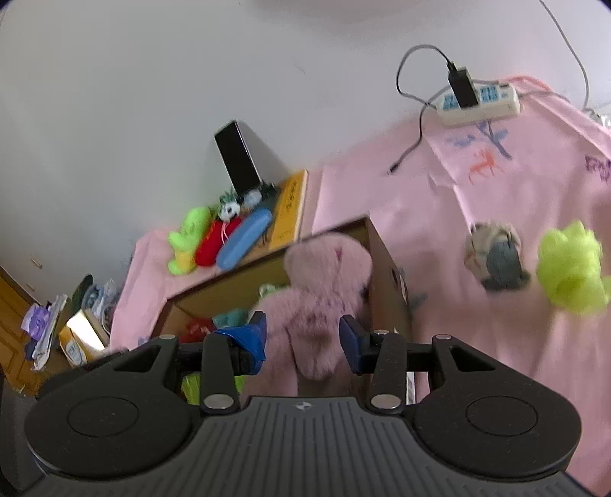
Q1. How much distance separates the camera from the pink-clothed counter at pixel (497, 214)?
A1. 28.0 cm

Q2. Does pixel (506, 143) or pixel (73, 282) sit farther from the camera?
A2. pixel (73, 282)

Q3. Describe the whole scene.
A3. A black gripper is in front of an open box of soft toys on a surface covered with pink cloth. More toys and small items lie around the box, and a white block with sockets and cables sits near a plain pale wall.

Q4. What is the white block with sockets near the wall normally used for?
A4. Powering several electrical devices

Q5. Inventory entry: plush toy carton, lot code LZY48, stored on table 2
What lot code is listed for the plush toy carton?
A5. LZY48

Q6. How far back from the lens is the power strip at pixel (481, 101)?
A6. 38.3 cm

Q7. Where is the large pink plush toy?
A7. The pink plush toy is in the open cardboard box.

